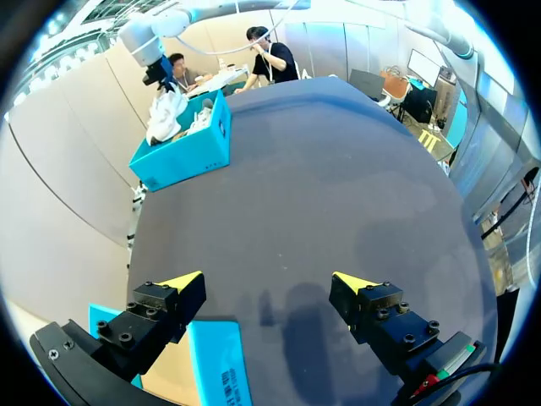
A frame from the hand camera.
I'd like the distance from the camera to the point at 325,97. Report lengths in cm. Leave out the unit.
65.8
Where along the depth axis is the point at 255,282, counting from the camera? Report lengths in cm. Leave out the unit.
30.9
distance from the point at 374,234 to the point at 325,97? Report lengths in cm. Leave out the unit.
64.5
distance from camera to the point at 192,248? Report lengths in cm. Leave out the unit.
37.6
